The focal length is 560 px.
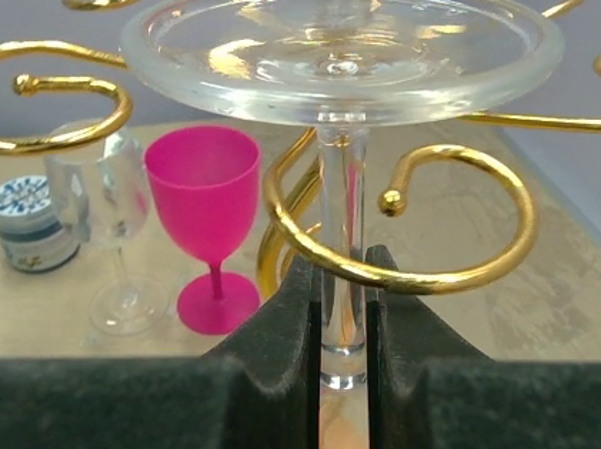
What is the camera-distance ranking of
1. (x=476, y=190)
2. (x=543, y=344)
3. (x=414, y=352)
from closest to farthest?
1. (x=414, y=352)
2. (x=543, y=344)
3. (x=476, y=190)

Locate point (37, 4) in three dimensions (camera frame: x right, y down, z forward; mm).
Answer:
(-306, -257, 666)

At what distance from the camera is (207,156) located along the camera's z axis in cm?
45.9

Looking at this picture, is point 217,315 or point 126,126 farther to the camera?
point 126,126

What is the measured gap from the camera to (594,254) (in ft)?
1.917

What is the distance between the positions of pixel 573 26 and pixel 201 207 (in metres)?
0.503

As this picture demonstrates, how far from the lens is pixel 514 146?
0.743 meters

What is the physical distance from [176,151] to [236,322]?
0.163m

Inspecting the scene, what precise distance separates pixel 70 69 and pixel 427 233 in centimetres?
49.1

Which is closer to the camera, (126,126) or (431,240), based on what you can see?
(431,240)

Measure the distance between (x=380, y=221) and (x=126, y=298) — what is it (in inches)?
10.67

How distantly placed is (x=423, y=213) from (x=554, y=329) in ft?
0.629

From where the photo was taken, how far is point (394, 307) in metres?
0.098

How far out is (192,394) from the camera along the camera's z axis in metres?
0.035

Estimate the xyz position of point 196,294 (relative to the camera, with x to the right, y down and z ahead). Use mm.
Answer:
(-95, 64, 533)

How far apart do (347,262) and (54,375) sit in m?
0.068

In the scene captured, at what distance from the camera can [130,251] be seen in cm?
57.7

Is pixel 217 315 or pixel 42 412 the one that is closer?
pixel 42 412

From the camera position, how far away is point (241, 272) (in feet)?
1.832

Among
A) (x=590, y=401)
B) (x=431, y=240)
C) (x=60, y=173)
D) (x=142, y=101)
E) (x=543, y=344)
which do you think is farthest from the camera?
(x=142, y=101)

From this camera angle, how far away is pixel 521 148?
737 millimetres

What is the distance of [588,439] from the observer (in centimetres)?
3.1

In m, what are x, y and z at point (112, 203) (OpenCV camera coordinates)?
(-0.135, -0.016, 0.416)
